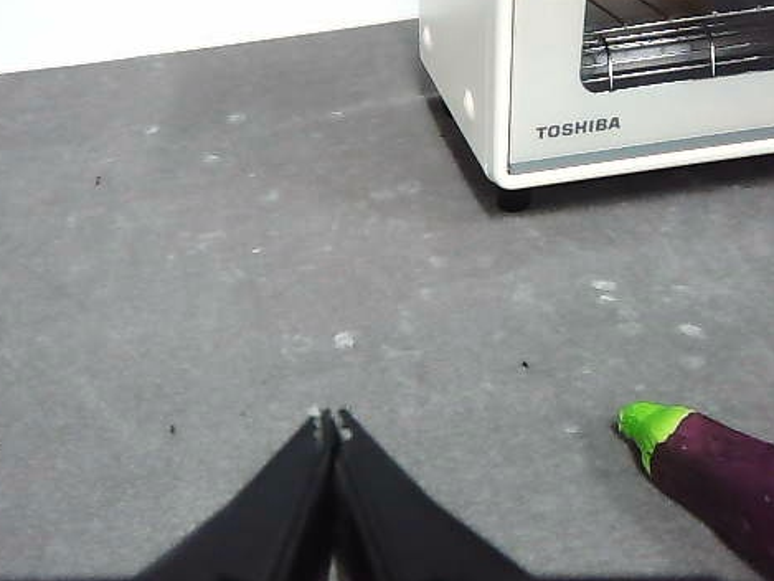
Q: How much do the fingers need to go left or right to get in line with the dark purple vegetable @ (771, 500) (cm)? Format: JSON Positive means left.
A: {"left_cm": -12.5}
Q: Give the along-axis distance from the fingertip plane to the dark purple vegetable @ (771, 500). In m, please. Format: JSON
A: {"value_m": 0.075}
